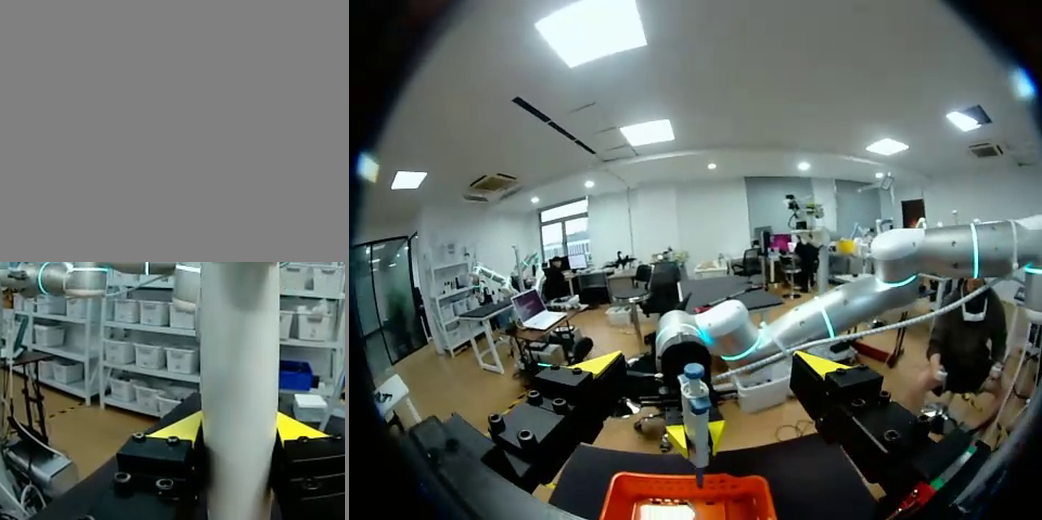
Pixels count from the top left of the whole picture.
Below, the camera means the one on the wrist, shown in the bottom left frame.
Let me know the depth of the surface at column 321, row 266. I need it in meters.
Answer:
1.700 meters.
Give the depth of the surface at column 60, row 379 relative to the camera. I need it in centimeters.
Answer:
318.2 centimeters.
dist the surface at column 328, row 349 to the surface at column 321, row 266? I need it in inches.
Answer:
36.8 inches.
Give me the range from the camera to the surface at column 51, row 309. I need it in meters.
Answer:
3.000 meters.
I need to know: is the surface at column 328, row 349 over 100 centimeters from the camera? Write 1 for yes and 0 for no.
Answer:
1
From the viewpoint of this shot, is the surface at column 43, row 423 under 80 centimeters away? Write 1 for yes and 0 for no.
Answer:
0
